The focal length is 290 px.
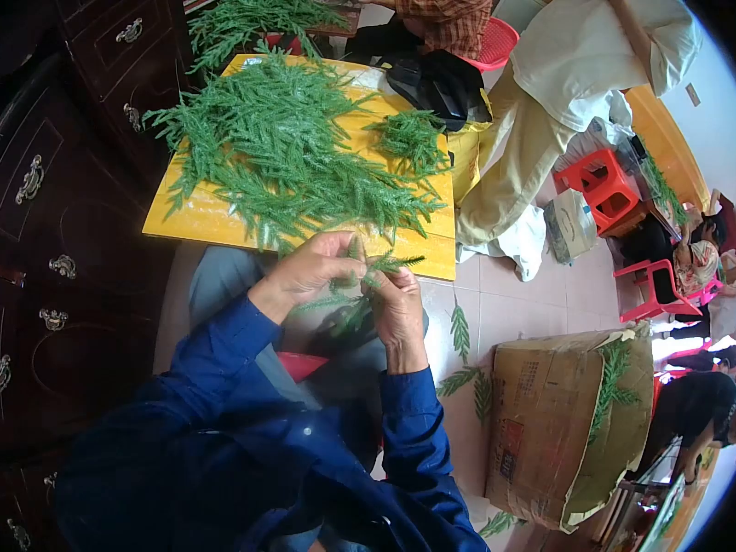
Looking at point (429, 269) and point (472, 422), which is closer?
point (429, 269)

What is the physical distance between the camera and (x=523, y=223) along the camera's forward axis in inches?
43.46

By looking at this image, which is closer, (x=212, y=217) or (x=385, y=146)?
(x=212, y=217)

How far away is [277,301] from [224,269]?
17.4 cm

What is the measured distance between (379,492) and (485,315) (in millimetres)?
967

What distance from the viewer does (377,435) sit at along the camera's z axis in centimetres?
45.2

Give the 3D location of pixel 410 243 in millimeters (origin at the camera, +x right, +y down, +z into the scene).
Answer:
(77, -58, 510)

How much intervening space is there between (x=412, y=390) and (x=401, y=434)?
69 millimetres

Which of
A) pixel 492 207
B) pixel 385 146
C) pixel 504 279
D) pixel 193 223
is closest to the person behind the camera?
pixel 193 223

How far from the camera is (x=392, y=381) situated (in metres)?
0.368

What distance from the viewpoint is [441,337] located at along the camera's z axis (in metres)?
1.028

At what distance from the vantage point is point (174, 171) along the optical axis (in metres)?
0.443

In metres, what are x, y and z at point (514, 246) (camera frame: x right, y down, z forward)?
(0.628, -0.127, 1.094)

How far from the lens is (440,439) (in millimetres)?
363

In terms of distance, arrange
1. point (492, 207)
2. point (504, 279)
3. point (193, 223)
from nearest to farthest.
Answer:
point (193, 223)
point (492, 207)
point (504, 279)

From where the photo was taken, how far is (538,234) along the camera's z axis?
1150 millimetres

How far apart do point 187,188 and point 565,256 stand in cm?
159.7

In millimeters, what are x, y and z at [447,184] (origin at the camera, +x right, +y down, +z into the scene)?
(171, -194, 567)

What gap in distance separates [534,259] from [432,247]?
36.17 inches

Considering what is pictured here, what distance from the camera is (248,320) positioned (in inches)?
12.45

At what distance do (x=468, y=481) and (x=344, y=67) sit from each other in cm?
156.5

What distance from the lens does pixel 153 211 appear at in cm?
41.4

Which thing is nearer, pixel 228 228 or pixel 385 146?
pixel 228 228
